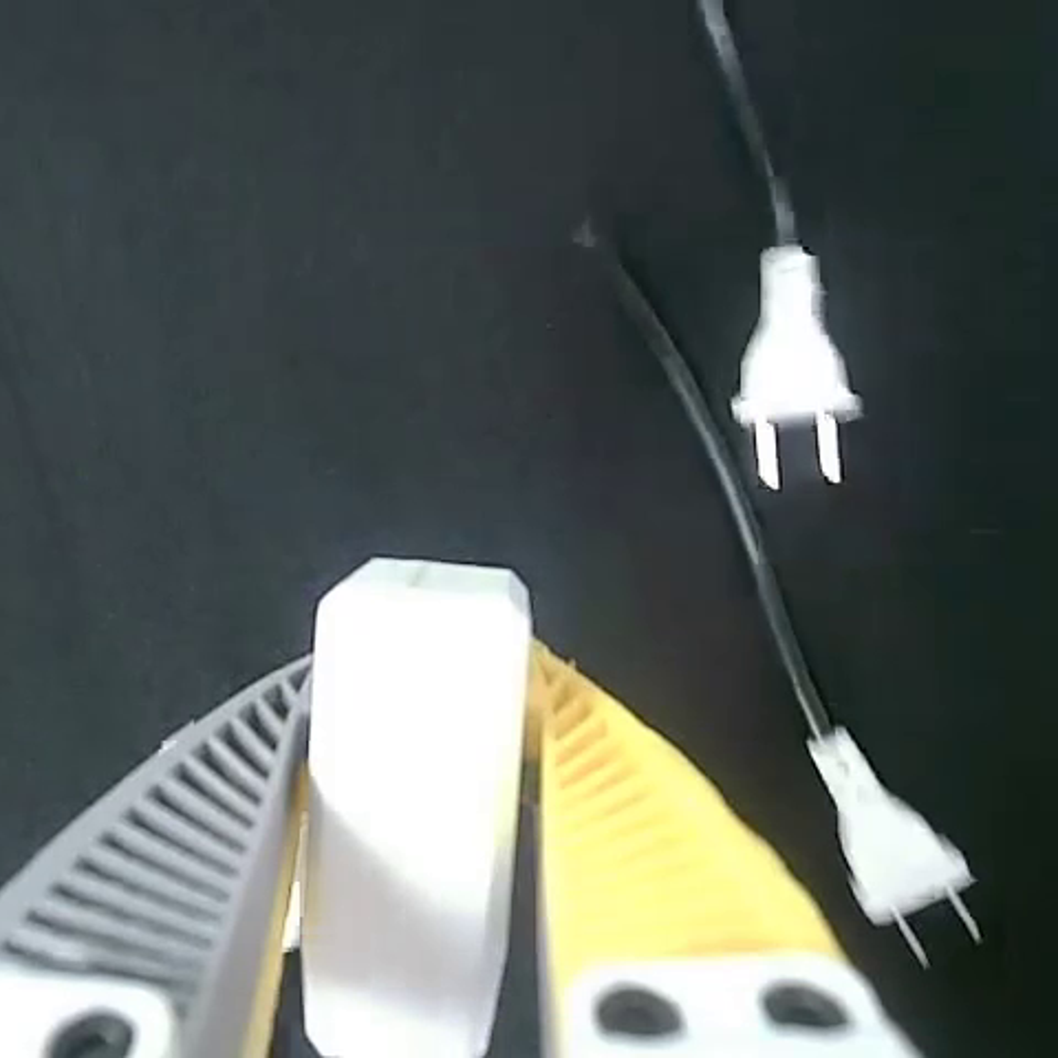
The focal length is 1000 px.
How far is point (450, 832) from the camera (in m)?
0.10
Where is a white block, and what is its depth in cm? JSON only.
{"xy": [419, 640], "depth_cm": 10.3}
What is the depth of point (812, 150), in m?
0.21
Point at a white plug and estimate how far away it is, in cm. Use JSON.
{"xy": [790, 373], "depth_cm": 21.2}
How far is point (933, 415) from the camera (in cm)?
21.5
